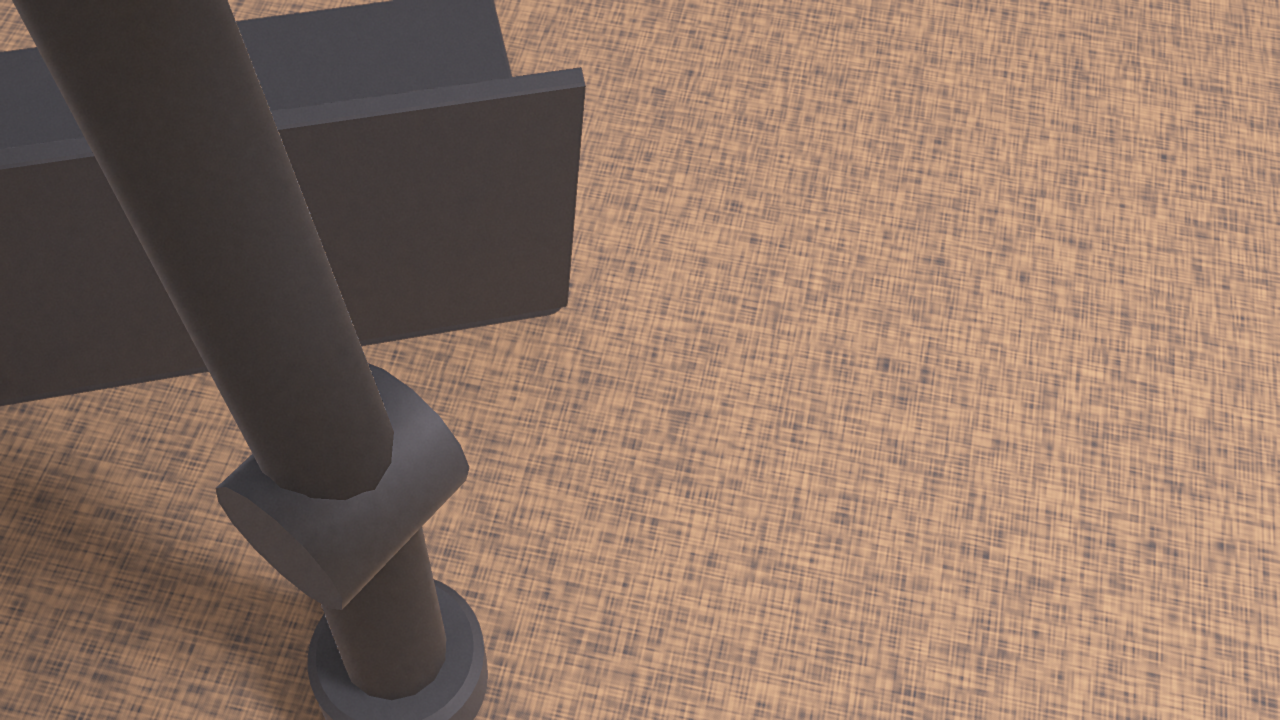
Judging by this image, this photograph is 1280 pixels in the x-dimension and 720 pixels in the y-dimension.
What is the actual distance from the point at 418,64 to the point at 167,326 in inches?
9.24

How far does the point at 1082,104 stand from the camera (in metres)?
0.805

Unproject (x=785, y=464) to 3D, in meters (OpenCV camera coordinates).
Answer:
(0.069, 0.049, 0.671)

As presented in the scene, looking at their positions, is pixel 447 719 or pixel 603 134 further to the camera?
pixel 603 134

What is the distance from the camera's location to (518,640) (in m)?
0.619

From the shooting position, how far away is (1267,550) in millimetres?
654

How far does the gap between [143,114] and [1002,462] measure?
1.547 feet

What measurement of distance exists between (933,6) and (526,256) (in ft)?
1.132

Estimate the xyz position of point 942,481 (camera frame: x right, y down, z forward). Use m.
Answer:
(0.142, 0.057, 0.668)

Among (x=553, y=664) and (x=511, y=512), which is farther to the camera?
(x=511, y=512)

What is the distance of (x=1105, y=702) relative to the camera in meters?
0.611

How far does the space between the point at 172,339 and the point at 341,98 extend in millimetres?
192

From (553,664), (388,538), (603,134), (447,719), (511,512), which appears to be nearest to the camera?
(388,538)

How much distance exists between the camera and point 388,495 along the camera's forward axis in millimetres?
439

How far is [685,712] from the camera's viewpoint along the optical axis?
603 millimetres

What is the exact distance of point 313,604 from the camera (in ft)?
2.050

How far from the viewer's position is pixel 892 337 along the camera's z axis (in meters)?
0.713
